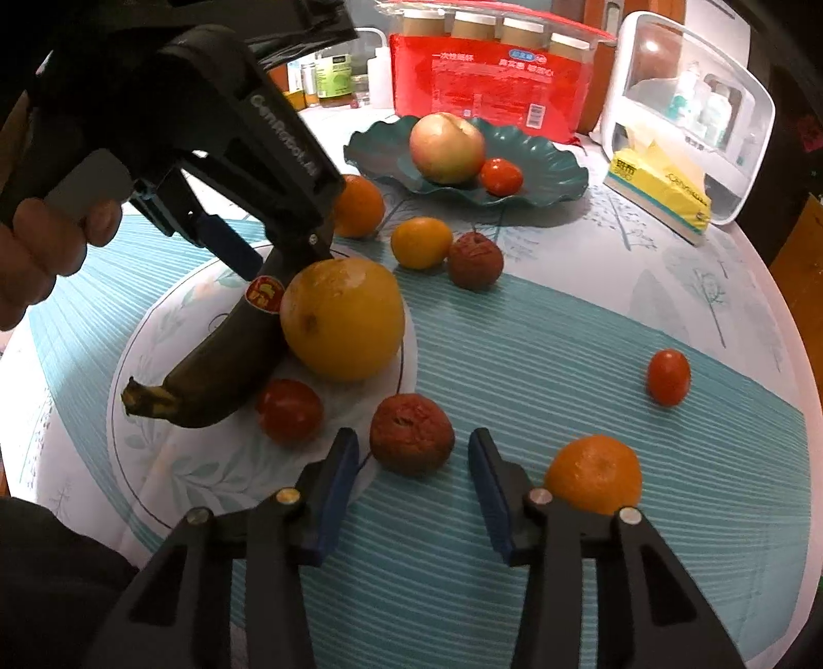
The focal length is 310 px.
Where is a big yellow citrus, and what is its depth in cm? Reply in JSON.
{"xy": [342, 319], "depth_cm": 11.1}
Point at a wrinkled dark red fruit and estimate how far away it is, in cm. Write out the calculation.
Location: (411, 435)
Endpoints: (373, 418), (450, 453)
Size in pixels = √((450 - 373)² + (453 - 418)²) = 85 px
Actual size ≈ 3.1 cm
Depth = focal length × actual size / size in pixels = 310 × 3.1 / 85 = 11.3 cm
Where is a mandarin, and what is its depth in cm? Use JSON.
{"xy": [594, 474], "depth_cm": 8.9}
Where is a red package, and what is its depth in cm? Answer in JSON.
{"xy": [489, 88], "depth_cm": 31.1}
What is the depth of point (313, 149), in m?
0.081
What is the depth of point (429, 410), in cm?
11.2
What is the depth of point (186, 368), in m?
0.102
